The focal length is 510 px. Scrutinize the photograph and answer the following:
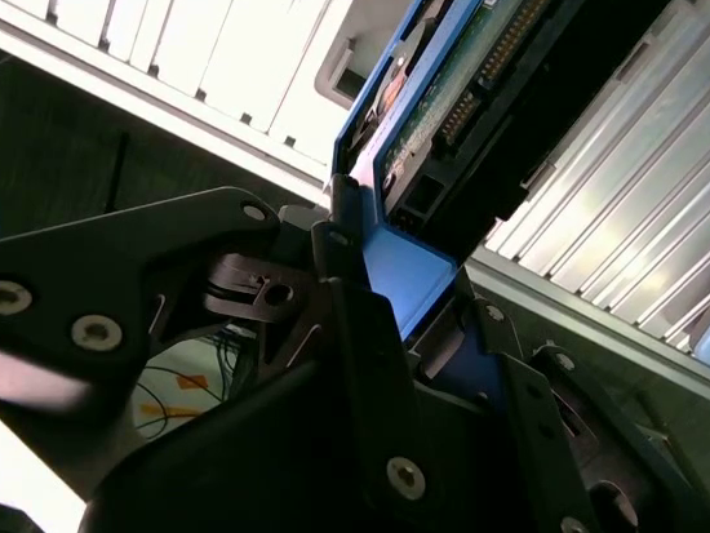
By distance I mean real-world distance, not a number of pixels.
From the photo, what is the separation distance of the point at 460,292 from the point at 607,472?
0.173 ft

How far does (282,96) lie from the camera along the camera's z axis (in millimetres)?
412

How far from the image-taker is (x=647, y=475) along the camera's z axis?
9.8cm

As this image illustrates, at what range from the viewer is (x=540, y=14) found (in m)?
0.105

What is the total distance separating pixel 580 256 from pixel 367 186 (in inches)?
15.59

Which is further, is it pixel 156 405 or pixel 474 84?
pixel 156 405

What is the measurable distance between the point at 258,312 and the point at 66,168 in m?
1.419

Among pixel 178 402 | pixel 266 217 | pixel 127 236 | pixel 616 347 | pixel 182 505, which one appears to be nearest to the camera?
pixel 182 505

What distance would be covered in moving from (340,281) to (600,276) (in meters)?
0.469

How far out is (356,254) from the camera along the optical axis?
0.375 ft

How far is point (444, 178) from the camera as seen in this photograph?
124 mm

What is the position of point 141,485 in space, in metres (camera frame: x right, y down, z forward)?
(-0.024, 0.025, 0.058)

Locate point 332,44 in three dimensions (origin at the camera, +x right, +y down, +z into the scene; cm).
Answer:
(-1.7, -16.8, 38.5)

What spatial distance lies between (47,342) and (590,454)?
0.104 metres

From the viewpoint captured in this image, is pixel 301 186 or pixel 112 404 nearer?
pixel 112 404

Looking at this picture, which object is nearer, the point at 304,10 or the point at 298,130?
the point at 304,10

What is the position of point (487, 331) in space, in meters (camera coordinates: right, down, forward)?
(0.030, 0.015, 0.117)

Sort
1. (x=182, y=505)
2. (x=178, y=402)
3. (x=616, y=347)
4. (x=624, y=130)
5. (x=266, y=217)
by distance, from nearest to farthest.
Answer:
(x=182, y=505) < (x=266, y=217) < (x=624, y=130) < (x=616, y=347) < (x=178, y=402)

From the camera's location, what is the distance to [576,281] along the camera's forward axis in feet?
1.648

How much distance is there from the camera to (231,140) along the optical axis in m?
0.434

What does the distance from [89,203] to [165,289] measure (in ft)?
4.743

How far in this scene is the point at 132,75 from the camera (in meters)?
0.402

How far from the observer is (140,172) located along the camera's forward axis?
1.309 metres
